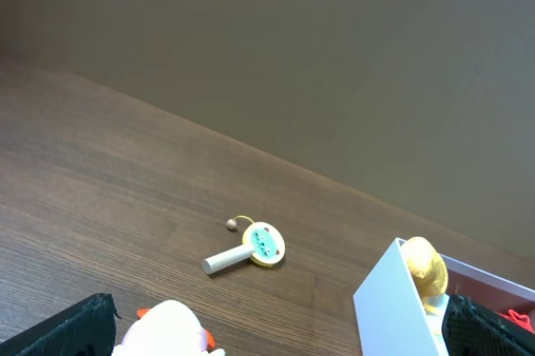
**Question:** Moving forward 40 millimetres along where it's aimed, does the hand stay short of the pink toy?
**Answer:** yep

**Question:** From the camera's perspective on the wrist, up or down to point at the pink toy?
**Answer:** Pointing the TCP at the pink toy means moving it in the image down.

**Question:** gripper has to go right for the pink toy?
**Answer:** nope

